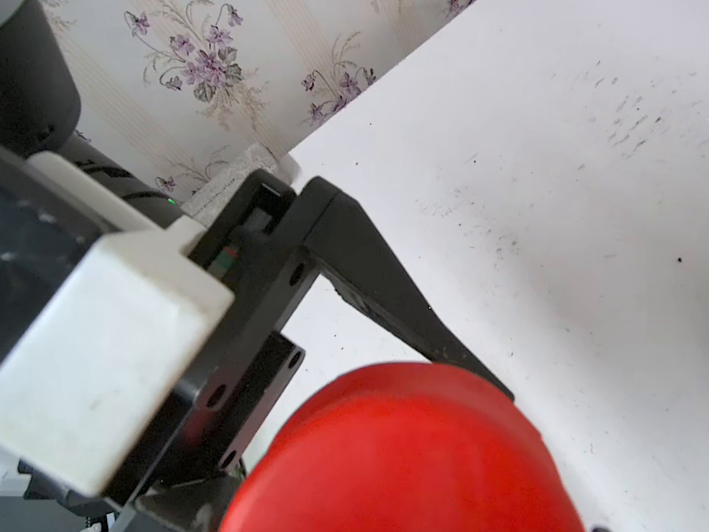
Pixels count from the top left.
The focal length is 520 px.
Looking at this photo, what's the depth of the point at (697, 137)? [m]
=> 0.423m
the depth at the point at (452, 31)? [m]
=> 0.624m
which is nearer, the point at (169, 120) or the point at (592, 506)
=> The point at (592, 506)
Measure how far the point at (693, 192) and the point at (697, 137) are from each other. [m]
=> 0.054m
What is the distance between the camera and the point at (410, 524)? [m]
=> 0.080m
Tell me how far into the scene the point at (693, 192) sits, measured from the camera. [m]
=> 0.403m
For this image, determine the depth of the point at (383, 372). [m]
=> 0.096m
